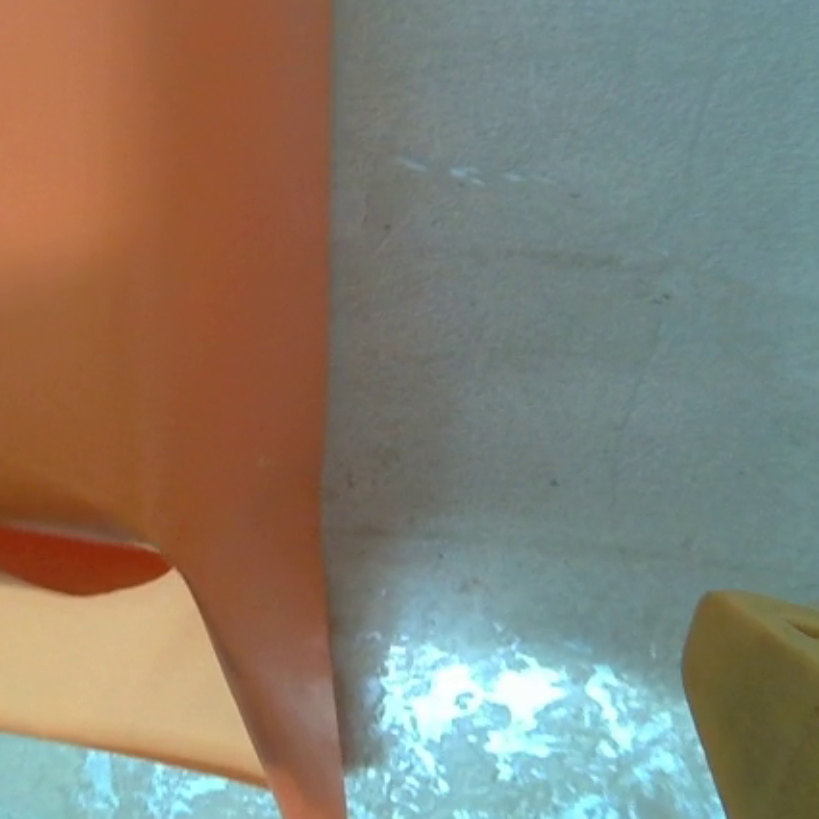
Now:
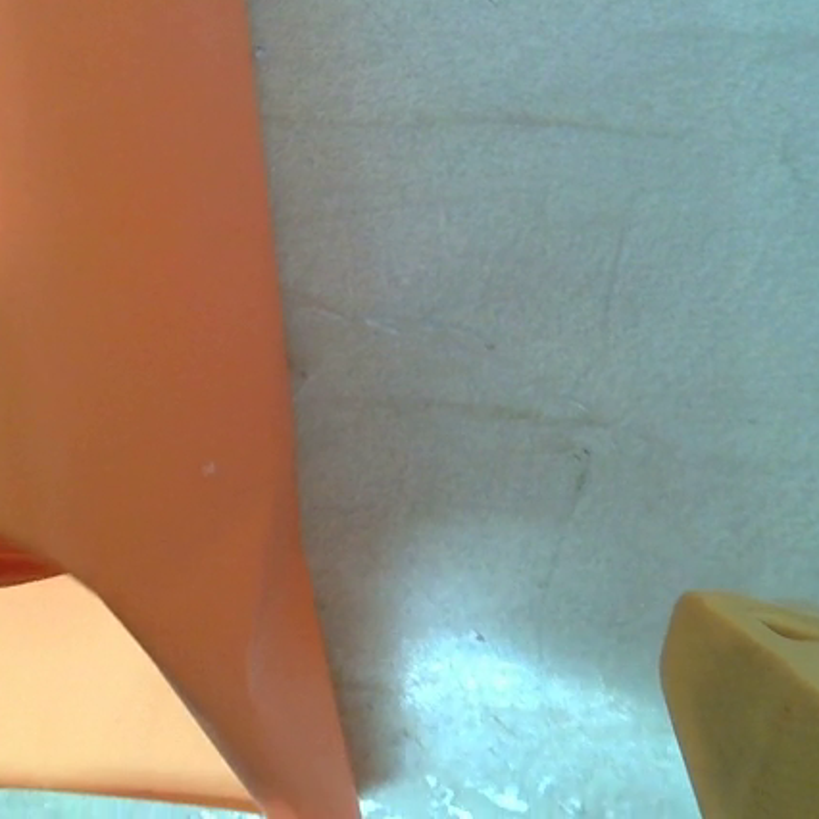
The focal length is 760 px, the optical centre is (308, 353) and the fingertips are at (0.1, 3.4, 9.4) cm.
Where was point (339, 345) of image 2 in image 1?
[424, 196]
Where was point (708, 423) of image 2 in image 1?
[788, 266]
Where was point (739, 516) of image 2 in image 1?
[815, 355]
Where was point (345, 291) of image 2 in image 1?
[432, 144]
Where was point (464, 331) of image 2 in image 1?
[549, 181]
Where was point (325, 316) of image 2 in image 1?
[412, 169]
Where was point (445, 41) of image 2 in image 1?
out of view
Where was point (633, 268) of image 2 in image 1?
[719, 116]
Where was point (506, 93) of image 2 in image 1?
out of view
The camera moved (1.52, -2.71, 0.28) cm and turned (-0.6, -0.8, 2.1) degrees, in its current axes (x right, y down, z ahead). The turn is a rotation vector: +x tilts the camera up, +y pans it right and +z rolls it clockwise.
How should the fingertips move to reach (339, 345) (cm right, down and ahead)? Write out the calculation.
Match in image 1: (424, 196)
Lens distortion: small
Without the rotation = (424, 196) rotated by (0.6, 0.8, -2.1) degrees = (429, 183)
Parallax in y = 183 - 345 = -162 px
Pixels from centre = 183 - 353 = -170 px
Depth = (focal length × move down - pixels from centre × move ahead) / parallax = (760 × (-2.71) - (-170) × 0.28) / (-162) = (-2059.6 - (-47.6)) / (-162) = -2012 / (-162) = 12.4 cm
Right of the camera = (x - centre x) × depth / focal length = (339 - 308) × 12.4 / 760 = 0.5 cm
Down from the camera = (y - centre y) × depth / focal length = (345 - 353) × 12.4 / 760 = -0.1 cm
From the fingertips = (right, down, depth) - fingertips = (0.5, -0.1, 12.4) - (0.1, 3.4, 9.4) = (0.4, -3.5, 3.0) cm
Between the fingers? no
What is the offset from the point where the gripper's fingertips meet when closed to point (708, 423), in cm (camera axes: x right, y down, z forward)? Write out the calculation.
Match in image 1: (788, 266)
Lens distortion: small
Without the rotation = (788, 266) rotated by (0.6, 0.8, -2.1) degrees = (800, 239)
Parallax in y = 239 - 423 = -184 px
Pixels from centre = 239 - 353 = -114 px
Depth = (focal length × move down - pixels from centre × move ahead) / parallax = (760 × (-2.71) - (-114) × 0.28) / (-184) = (-2059.6 - (-31.92)) / (-184) = -2027.68 / (-184) = 11.0 cm
Right of the camera = (x - centre x) × depth / focal length = (708 - 308) × 11.0 / 760 = 5.8 cm
Down from the camera = (y - centre y) × depth / focal length = (423 - 353) × 11.0 / 760 = 1.0 cm
From the fingertips = (right, down, depth) - fingertips = (5.8, 1.0, 11.0) - (0.1, 3.4, 9.4) = (5.7, -2.4, 1.6) cm
Between the fingers? no
